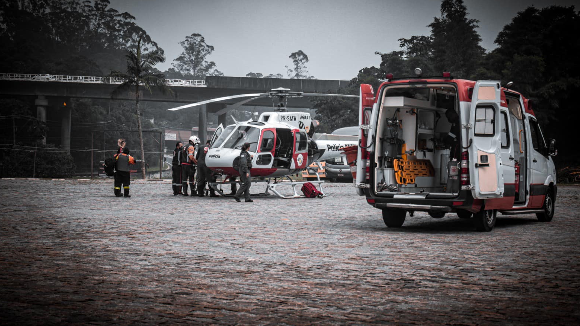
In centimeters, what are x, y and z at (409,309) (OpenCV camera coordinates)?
(102, 125, 494)

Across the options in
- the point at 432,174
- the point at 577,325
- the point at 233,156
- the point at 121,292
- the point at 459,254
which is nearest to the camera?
the point at 577,325

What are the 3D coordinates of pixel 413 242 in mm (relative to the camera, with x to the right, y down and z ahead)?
(1928, 1237, 9010)

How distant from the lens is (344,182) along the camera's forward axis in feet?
113

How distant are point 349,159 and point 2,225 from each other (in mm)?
6978

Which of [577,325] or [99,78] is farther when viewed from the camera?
[99,78]

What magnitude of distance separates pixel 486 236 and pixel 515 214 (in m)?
2.35

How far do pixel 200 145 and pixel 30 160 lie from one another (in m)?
35.6

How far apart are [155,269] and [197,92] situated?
189ft

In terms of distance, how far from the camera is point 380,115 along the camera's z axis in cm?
1111

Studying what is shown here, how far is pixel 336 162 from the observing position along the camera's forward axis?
33.2 metres

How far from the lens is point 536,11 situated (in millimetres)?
46903

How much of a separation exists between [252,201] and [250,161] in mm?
1264

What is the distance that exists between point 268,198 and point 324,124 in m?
35.2

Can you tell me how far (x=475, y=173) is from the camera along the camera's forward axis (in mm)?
9902

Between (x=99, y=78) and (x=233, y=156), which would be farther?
(x=99, y=78)

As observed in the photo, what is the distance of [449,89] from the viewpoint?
11.7 m

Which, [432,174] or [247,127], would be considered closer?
[432,174]

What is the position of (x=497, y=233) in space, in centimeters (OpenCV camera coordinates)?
(376, 127, 1044)

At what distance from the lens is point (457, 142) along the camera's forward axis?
1092 centimetres

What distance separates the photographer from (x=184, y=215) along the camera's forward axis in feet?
43.4

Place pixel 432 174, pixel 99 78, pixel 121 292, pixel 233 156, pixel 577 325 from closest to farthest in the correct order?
pixel 577 325, pixel 121 292, pixel 432 174, pixel 233 156, pixel 99 78

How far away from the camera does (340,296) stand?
5367mm
